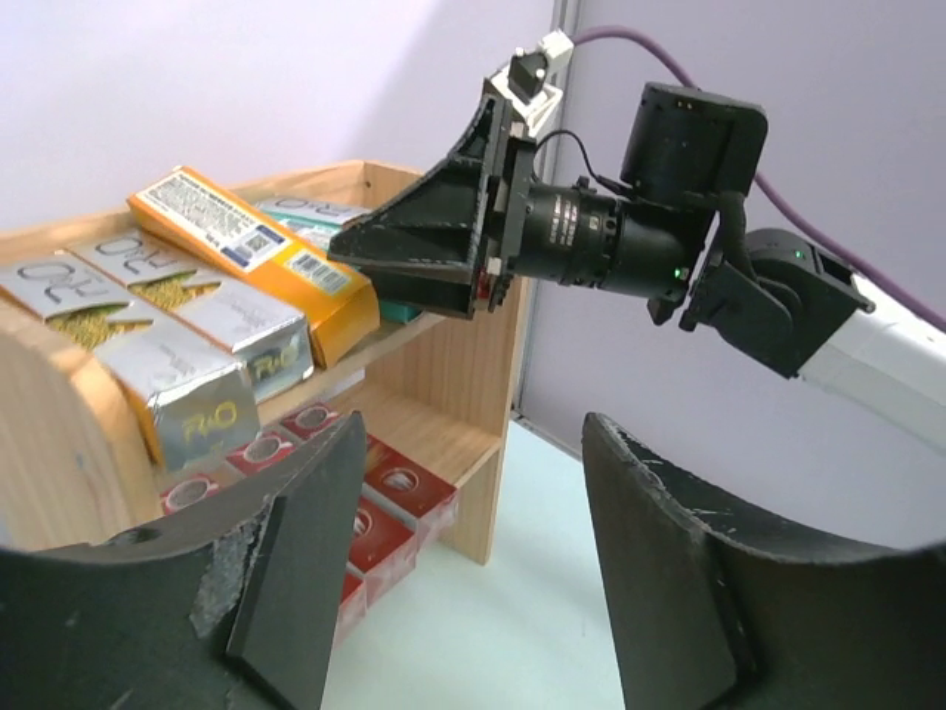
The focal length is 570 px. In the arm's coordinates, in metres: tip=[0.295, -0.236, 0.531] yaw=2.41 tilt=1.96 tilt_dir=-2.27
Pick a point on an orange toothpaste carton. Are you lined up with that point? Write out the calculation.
Orange toothpaste carton: pixel (188, 210)
Where the gripper would land if lowered straight down: below the picture
Error right in the picture: about -0.196 m
Error up in the picture: about 0.272 m
Picture right, in the arm's axes = (cos(yaw), sin(yaw)) = (cos(2.41), sin(2.41)) = (-0.744, 0.668)
Picture up, in the arm's axes = (-sin(yaw), cos(yaw)) = (-0.668, -0.744)
Move = error right * picture right + error up * picture up = -0.196 * (-0.744, 0.668) + 0.272 * (-0.668, -0.744) = (-0.036, -0.333) m
Goal = tip + move = (0.295, -0.236) + (-0.036, -0.333) = (0.259, -0.569) m
Distance to move = sqrt((-0.036)^2 + (-0.333)^2) = 0.335 m
Lined up (within 0.02 m)? 0.335 >= 0.02, so no
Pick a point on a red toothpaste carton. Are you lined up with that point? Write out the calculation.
Red toothpaste carton: pixel (402, 487)
Where the gripper would land if lowered straight down: below the picture
Error right in the picture: about -0.042 m
Error up in the picture: about 0.269 m
Picture right, in the arm's axes = (cos(yaw), sin(yaw)) = (cos(2.41), sin(2.41)) = (-0.744, 0.668)
Picture up, in the arm's axes = (-sin(yaw), cos(yaw)) = (-0.668, -0.744)
Move = error right * picture right + error up * picture up = -0.042 * (-0.744, 0.668) + 0.269 * (-0.668, -0.744) = (-0.148, -0.228) m
Goal = tip + move = (0.295, -0.236) + (-0.148, -0.228) = (0.147, -0.464) m
Distance to move = sqrt((-0.148)^2 + (-0.228)^2) = 0.272 m
Lined up (within 0.02 m)? 0.272 >= 0.02, so no
